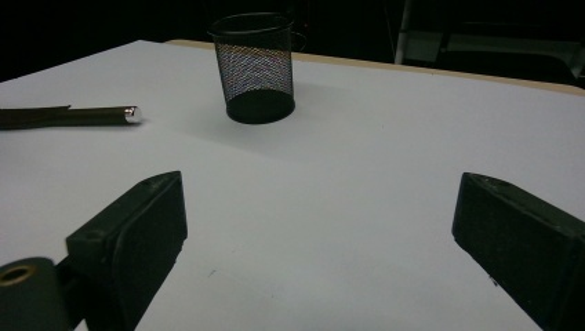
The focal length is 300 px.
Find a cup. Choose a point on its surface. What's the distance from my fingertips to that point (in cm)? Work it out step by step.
Where the fingertips would meet: at (315, 182), depth ≈ 11.2 cm
Cup: at (250, 36), depth ≈ 27.5 cm
Forward = object depth - fingertip depth = 27.5 - 11.2 = 16.3 cm
Right of the fingertips ≈ -4.7 cm
Down from the fingertips ≈ -12.5 cm
Straight-line distance = √(forward² + right² + down²) = √(16.3² + (-4.7)² + (-12.5)²) = 21.1 cm
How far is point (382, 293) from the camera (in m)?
0.170
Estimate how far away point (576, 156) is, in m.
0.260
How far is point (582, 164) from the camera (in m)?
0.251
